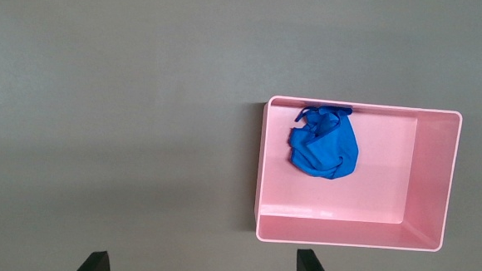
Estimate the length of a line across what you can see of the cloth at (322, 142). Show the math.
Real size ≈ 12.5 cm
Endpoints: (289, 142), (356, 142)
Apparent size = 356 - 289 = 67 px
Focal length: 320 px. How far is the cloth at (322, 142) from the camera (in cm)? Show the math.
Depth = focal length * real size / apparent size = 320 * 12.5 / 67 = 59.7 cm
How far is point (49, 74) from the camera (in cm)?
59.7
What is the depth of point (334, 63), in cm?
60.9
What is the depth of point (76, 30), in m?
0.590
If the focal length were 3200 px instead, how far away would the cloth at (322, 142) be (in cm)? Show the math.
Depth = focal length * real size / apparent size = 3200 * 12.5 / 67 = 597.0 cm
